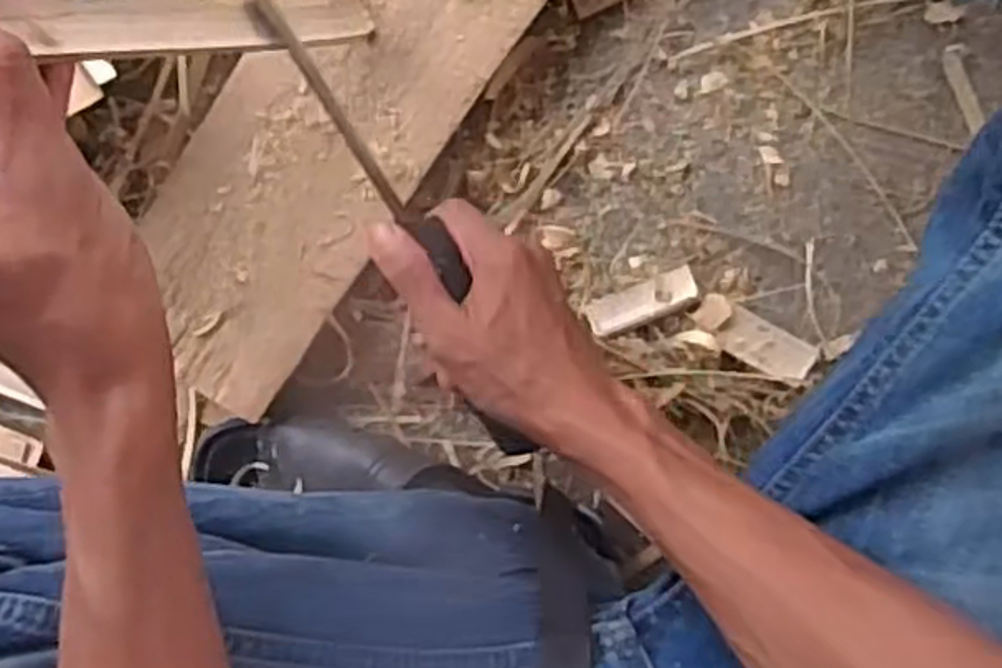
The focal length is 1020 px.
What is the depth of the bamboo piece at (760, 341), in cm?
64.2
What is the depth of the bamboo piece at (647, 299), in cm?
64.0
